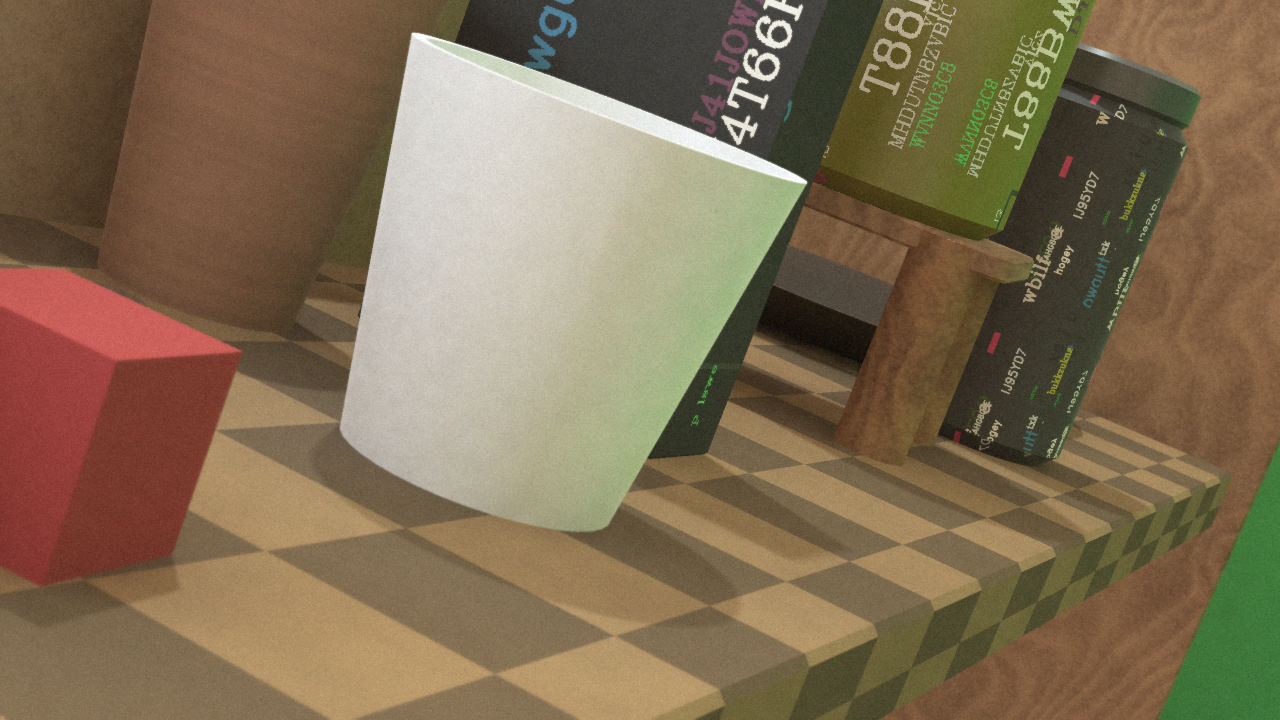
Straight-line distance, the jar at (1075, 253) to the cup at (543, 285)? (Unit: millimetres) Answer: 368 mm
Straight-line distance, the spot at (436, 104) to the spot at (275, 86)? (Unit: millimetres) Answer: 83 mm
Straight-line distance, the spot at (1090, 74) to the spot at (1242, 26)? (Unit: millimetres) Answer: 320 mm
